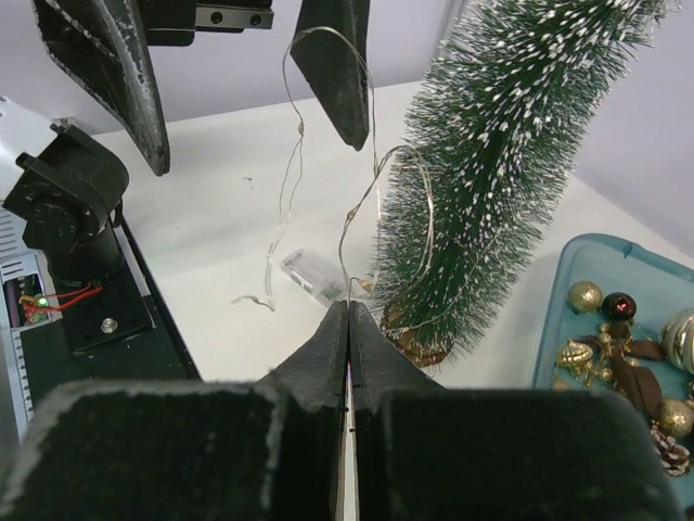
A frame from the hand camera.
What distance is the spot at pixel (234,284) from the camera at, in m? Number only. 0.477
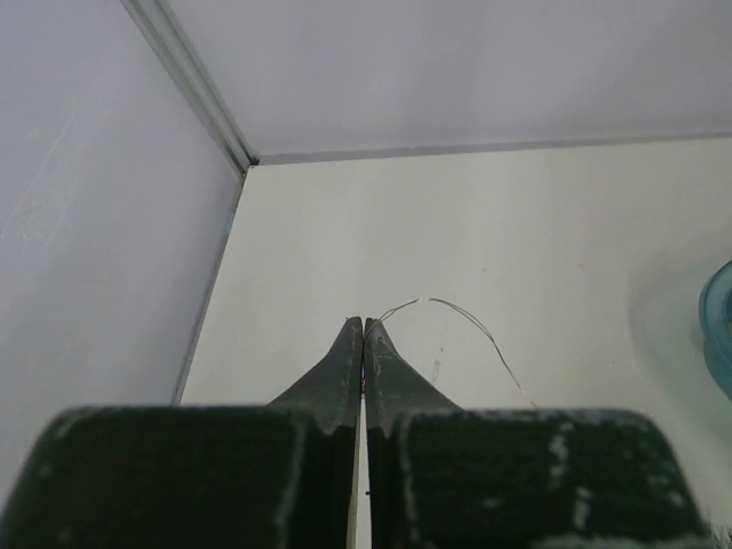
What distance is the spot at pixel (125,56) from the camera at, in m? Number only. 0.480
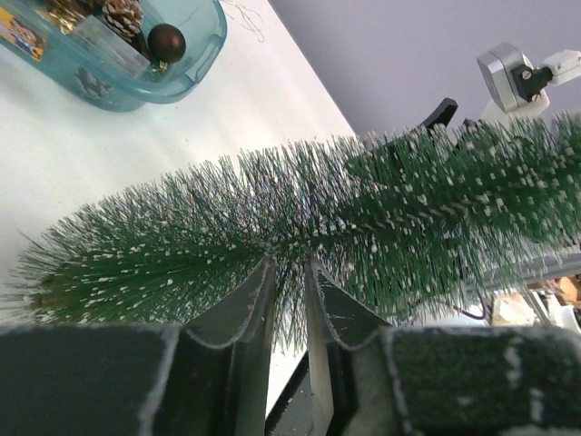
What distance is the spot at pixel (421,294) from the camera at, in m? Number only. 0.173
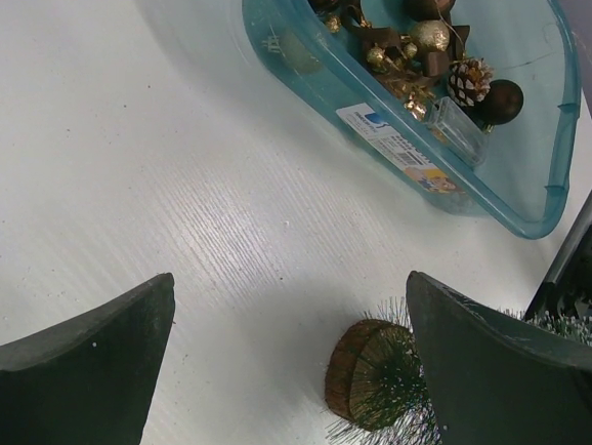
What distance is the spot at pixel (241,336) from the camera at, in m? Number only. 0.266
